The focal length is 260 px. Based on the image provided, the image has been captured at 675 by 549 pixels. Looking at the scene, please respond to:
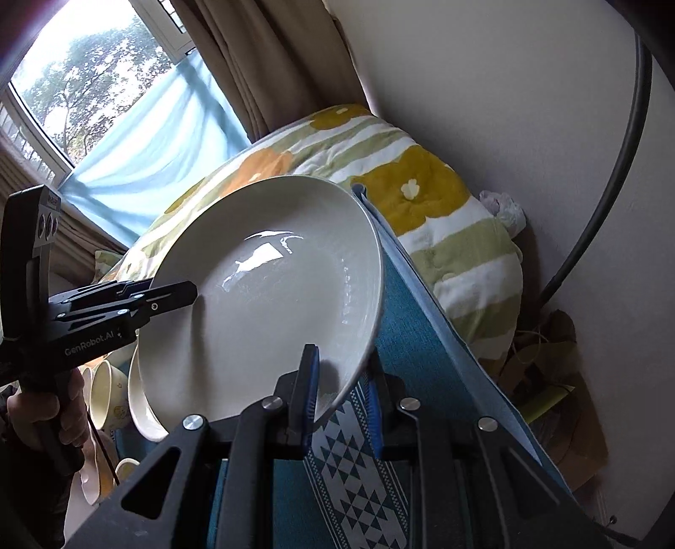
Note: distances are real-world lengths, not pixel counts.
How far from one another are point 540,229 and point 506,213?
94mm

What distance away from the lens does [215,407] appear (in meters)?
0.130

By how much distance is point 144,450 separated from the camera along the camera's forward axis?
24.0cm

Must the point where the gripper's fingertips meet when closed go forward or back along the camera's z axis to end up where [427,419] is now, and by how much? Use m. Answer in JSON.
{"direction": "back", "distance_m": 0.062}

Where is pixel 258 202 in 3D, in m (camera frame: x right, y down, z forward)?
(-0.056, -0.061, 0.170)

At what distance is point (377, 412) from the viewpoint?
76 millimetres

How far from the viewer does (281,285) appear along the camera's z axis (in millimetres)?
157

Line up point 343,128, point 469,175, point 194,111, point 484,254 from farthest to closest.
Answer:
point 194,111 > point 343,128 > point 469,175 > point 484,254

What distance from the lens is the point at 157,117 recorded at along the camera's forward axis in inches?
33.40

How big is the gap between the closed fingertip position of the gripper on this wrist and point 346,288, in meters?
0.038

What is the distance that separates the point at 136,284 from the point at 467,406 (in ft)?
0.898

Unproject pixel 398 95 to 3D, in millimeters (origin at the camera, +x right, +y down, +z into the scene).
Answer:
(211, -674, 699)

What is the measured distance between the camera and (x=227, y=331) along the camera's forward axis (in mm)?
159

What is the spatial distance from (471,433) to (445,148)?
32.68 inches

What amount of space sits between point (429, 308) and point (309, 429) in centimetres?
14.7

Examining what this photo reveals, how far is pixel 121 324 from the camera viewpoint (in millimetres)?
104

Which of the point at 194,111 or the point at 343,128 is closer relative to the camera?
the point at 343,128

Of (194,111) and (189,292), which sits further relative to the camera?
(194,111)

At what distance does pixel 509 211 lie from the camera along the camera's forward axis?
497mm

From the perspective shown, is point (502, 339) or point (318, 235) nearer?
point (318, 235)

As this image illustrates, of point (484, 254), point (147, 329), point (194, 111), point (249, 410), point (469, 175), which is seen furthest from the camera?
point (194, 111)

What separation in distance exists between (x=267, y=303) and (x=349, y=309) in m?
0.055

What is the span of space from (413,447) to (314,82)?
4.250 ft

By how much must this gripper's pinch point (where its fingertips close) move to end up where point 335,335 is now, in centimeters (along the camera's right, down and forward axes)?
(-0.3, -1.3, 0.1)

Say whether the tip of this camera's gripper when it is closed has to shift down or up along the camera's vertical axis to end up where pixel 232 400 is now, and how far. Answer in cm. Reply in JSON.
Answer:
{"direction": "down", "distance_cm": 2.8}

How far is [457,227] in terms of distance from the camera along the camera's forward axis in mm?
424

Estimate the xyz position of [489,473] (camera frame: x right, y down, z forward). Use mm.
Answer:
(39, 47, 46)
